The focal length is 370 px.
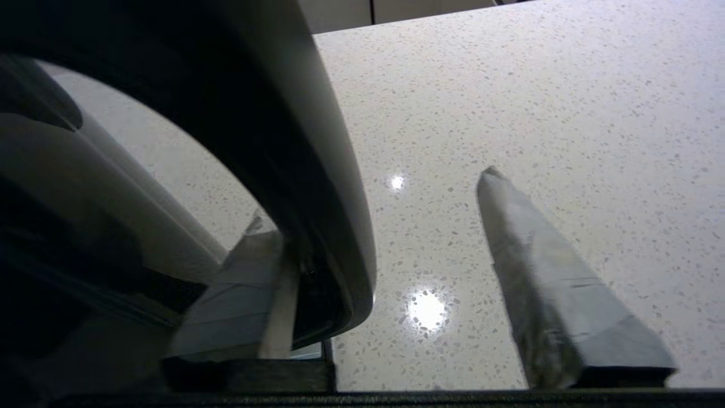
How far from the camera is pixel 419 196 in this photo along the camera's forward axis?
276 mm

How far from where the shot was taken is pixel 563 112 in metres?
0.309

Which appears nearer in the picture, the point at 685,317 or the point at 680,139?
the point at 685,317

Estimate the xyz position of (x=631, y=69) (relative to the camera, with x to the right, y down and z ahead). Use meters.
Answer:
(0.244, -0.124, 0.329)

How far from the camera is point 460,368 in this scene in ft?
0.684

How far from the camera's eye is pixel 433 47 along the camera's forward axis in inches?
15.08

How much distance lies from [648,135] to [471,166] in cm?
14.3

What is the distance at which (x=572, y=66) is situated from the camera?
13.33 inches

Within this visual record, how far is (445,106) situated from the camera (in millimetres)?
330

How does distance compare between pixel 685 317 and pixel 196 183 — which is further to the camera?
pixel 196 183

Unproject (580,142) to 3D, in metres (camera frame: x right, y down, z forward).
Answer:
(0.173, -0.050, 0.289)

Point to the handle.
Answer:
[295,170]

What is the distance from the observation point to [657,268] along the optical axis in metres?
0.229

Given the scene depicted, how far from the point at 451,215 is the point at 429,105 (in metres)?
0.120

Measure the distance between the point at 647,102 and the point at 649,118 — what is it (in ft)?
0.061

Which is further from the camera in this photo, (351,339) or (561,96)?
(561,96)

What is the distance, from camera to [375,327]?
226 mm

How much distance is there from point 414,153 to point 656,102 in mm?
210
